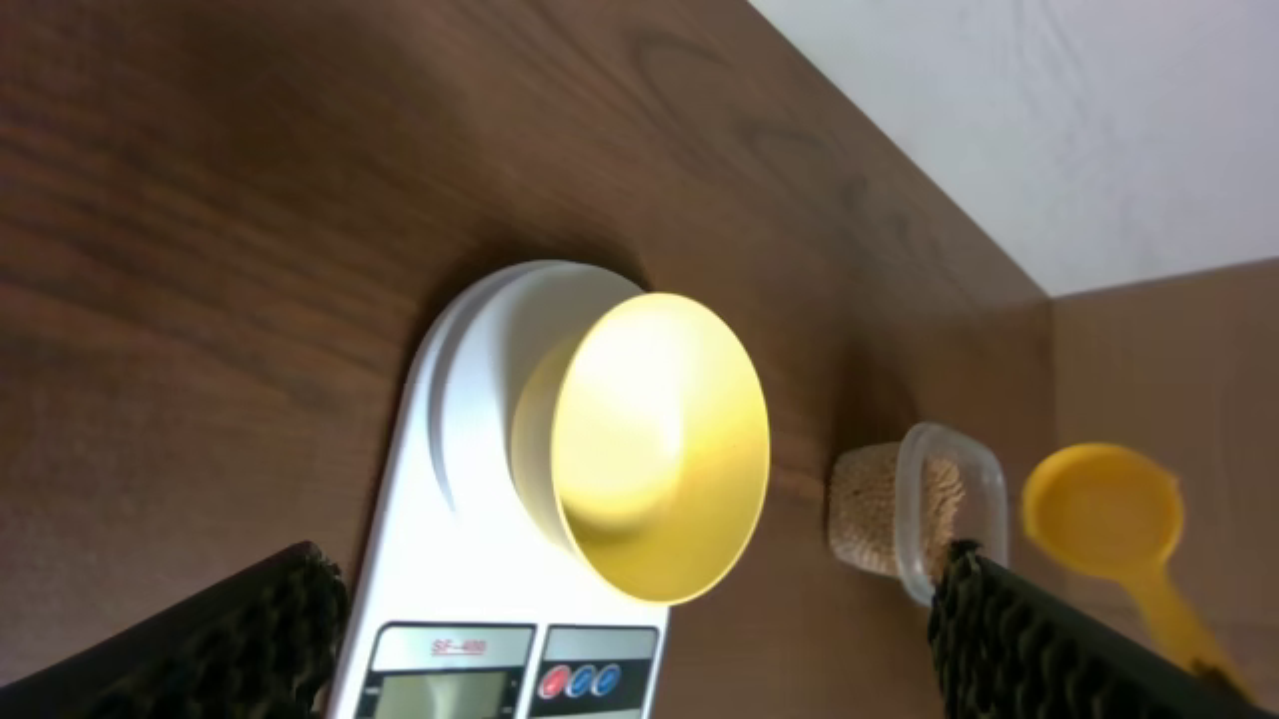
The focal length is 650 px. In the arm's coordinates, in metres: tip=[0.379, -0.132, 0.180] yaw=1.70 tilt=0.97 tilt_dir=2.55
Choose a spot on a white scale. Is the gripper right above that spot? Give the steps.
White scale: at (494, 636)
Going straight down, the gripper lands at: (269, 532)
Error right in the picture: about 0.080 m
Error up in the picture: about -0.041 m
Picture right, in the arm's axes = (cos(yaw), sin(yaw)) = (cos(1.70), sin(1.70)) = (-0.129, 0.992)
Picture up, in the arm's axes = (-sin(yaw), cos(yaw)) = (-0.992, -0.129)
Move = error right * picture right + error up * picture up = 0.080 * (-0.129, 0.992) + (-0.041) * (-0.992, -0.129) = (0.030, 0.085) m
Goal = tip + move = (0.379, -0.132) + (0.030, 0.085) = (0.409, -0.047) m
Length of the move = sqrt(0.030^2 + 0.085^2) = 0.090 m
Lined up (within 0.02 m)? 0.090 >= 0.02, so no
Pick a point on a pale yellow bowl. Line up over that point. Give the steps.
Pale yellow bowl: at (642, 418)
Going straight down, the gripper lands at: (269, 532)
Error right in the picture: about 0.136 m
Error up in the picture: about 0.050 m
Picture right, in the arm's axes = (cos(yaw), sin(yaw)) = (cos(1.70), sin(1.70)) = (-0.129, 0.992)
Picture up, in the arm's axes = (-sin(yaw), cos(yaw)) = (-0.992, -0.129)
Move = error right * picture right + error up * picture up = 0.136 * (-0.129, 0.992) + 0.050 * (-0.992, -0.129) = (-0.067, 0.128) m
Goal = tip + move = (0.379, -0.132) + (-0.067, 0.128) = (0.312, -0.004) m
Length of the move = sqrt((-0.067)^2 + 0.128^2) = 0.144 m
Lined up before moving (within 0.02 m)? 0.144 >= 0.02, so no
